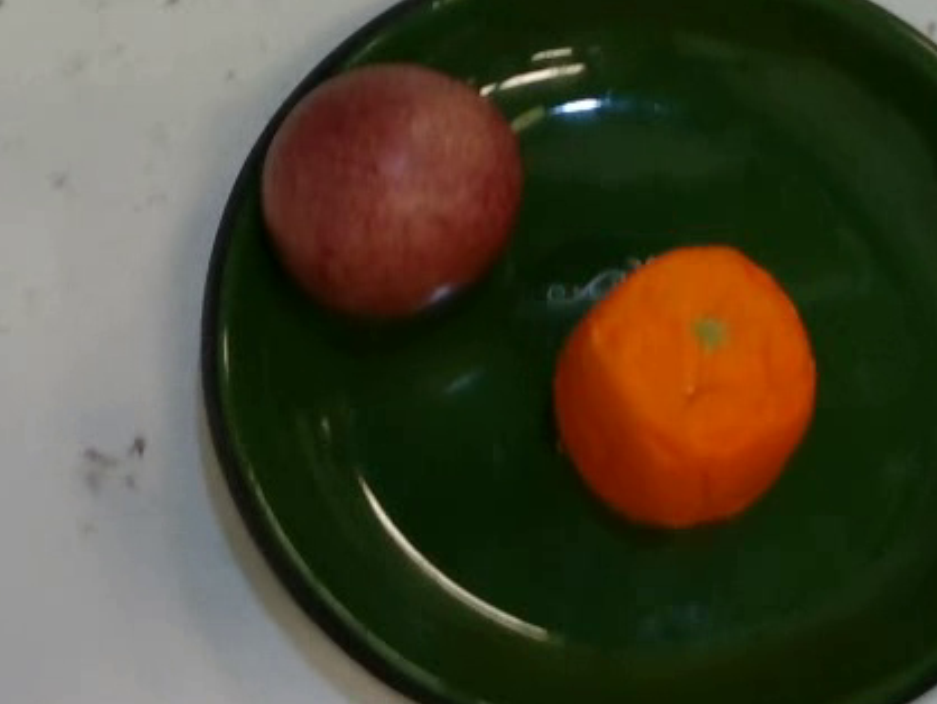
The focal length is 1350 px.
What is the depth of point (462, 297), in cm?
37.9
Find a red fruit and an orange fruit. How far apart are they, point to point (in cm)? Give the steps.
Red fruit: at (393, 184), depth ≈ 32.7 cm
Orange fruit: at (682, 386), depth ≈ 32.0 cm
Difference in the image plane ≈ 8.4 cm
Depth difference = 32.7 - 32.0 = 0.7 cm
Distance = √(difference in the image plane² + depth difference²) = √(8.4² + 0.7²) = 8.4 cm
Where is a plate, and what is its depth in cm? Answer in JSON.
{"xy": [415, 541], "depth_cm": 35.6}
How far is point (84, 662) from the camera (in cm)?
35.0
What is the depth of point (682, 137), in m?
0.395
